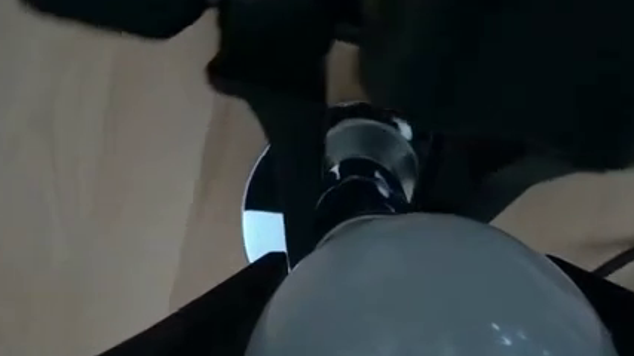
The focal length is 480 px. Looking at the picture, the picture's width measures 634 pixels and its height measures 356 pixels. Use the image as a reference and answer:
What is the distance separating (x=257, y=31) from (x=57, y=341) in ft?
0.634

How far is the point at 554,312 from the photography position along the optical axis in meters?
0.067

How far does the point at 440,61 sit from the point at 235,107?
0.159m

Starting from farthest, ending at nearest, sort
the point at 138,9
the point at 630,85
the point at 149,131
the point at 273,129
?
the point at 149,131, the point at 273,129, the point at 138,9, the point at 630,85

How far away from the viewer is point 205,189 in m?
0.216

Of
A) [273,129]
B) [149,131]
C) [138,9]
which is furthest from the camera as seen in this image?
[149,131]

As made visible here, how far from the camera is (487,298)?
67 mm

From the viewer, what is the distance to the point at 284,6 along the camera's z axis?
0.112 metres

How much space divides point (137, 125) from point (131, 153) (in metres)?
0.013

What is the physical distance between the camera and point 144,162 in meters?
0.217

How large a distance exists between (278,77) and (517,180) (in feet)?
0.245

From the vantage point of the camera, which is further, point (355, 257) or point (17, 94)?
point (17, 94)

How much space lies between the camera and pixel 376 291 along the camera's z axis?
0.069 metres

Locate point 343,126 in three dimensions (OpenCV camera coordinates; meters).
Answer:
(0.011, -0.020, 0.194)

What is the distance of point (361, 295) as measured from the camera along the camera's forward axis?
69 mm

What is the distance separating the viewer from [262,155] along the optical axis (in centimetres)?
21.1

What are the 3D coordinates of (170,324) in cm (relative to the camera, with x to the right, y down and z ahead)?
(-2.2, 2.2, 7.4)

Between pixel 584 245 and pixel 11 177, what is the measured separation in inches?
10.05

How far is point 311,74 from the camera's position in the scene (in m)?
0.119

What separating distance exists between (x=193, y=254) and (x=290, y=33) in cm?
13.6

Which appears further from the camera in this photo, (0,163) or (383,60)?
(0,163)

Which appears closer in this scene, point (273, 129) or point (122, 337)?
point (273, 129)

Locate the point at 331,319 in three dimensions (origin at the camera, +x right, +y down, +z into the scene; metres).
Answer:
(0.002, 0.020, 0.069)
